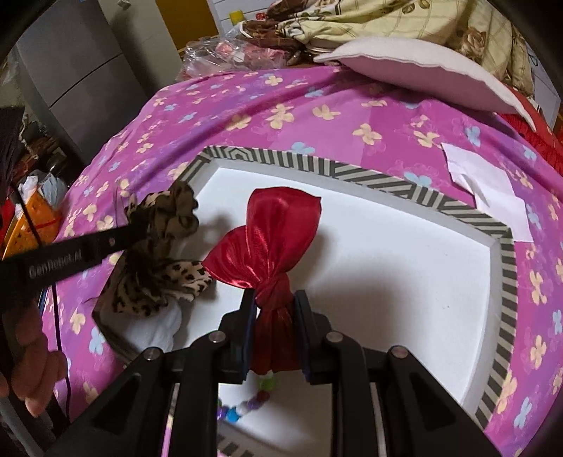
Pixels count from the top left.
(1) How far is point (200,352) from me, looking through this camera (inches)?
Solution: 2.6
(2) is the camera less than 6.8in away from point (206,137)
Solution: no
(3) What depth does the camera see point (401,146) at (inches)?
Solution: 8.5
(4) How far do you reckon point (200,352) is from point (119,157) (inches)?
Solution: 20.8
